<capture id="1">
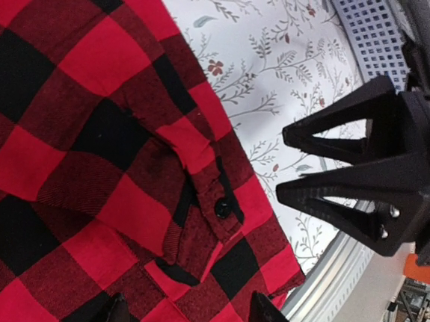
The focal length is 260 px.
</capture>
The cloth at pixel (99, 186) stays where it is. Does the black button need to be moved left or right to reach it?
left
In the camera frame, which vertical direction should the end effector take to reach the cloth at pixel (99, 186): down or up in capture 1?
up
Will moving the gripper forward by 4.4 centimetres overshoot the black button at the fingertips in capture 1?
no
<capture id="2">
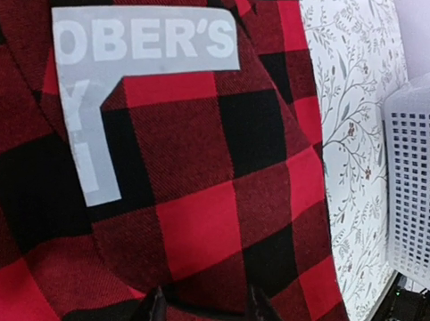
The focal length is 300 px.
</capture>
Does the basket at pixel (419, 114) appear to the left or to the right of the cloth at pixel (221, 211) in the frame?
right
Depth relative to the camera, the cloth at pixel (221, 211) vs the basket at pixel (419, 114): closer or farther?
closer
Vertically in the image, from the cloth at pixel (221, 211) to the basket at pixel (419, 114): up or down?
up
